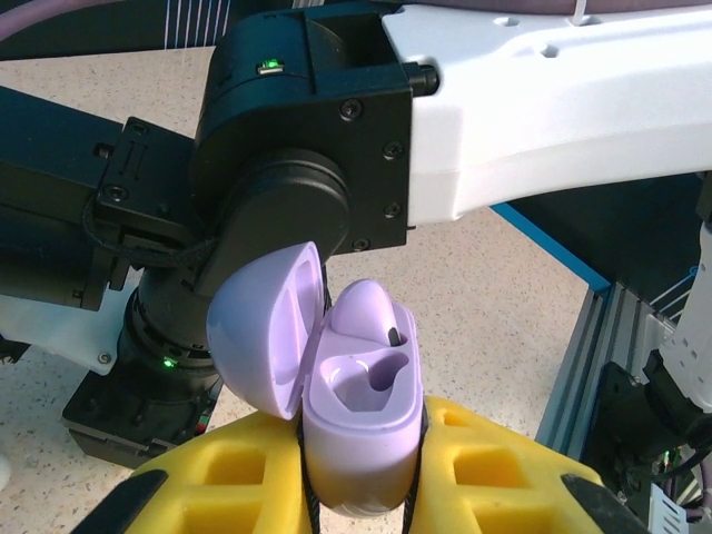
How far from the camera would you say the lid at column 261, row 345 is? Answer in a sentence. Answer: As far as I can tell, the lid at column 261, row 345 is 2.5 inches from the camera.
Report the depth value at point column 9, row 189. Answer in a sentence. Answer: The range from the camera to point column 9, row 189 is 5.1 inches.
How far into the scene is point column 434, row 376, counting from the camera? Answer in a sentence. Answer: The camera is separated from point column 434, row 376 by 17.0 inches.
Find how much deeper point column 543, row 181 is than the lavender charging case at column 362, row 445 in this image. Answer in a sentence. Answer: Point column 543, row 181 sits deeper in the scene than the lavender charging case at column 362, row 445, by 3.3 inches.
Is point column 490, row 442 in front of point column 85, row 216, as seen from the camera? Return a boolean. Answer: True
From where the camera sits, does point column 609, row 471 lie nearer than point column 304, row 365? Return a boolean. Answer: False
